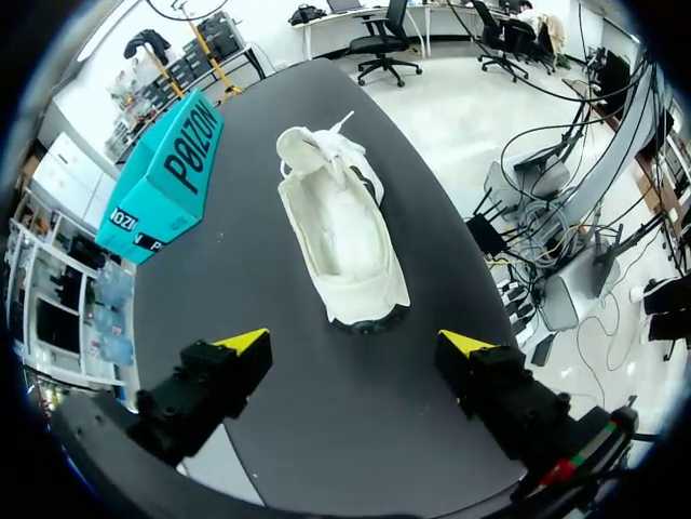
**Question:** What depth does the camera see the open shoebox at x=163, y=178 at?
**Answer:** Approximately 28.0 cm.

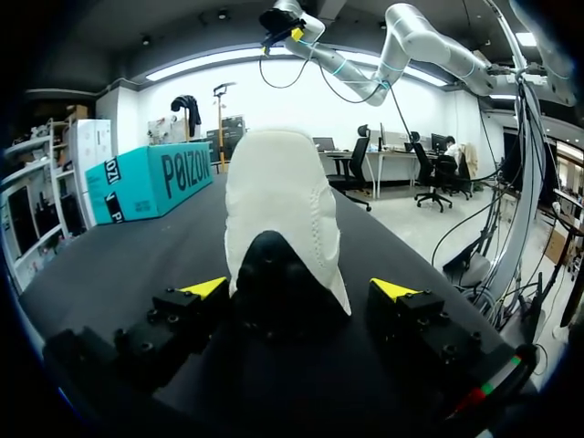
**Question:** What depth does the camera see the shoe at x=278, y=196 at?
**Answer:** Approximately 8.5 cm.

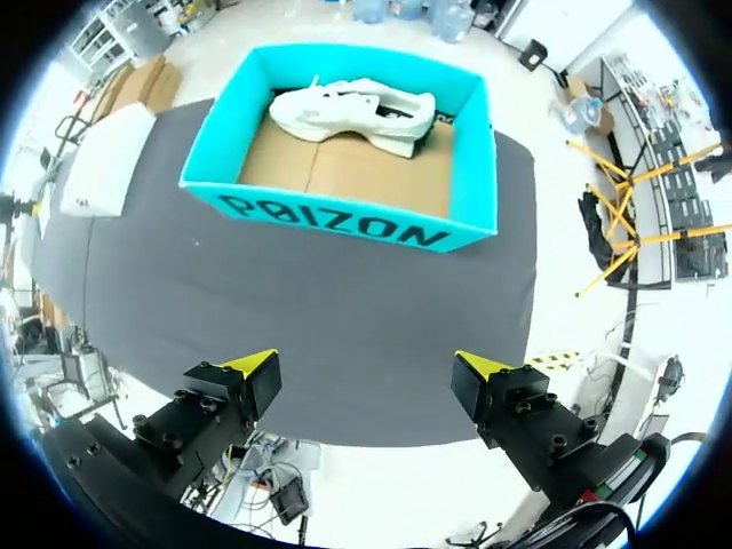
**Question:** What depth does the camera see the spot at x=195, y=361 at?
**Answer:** Approximately 36.7 cm.

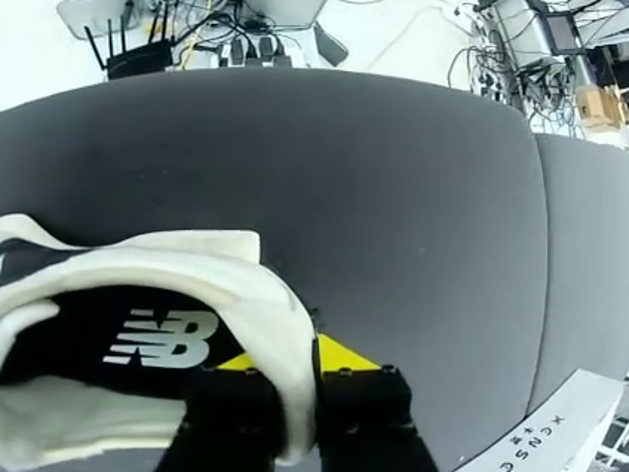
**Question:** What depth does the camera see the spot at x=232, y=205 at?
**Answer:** Approximately 18.1 cm.

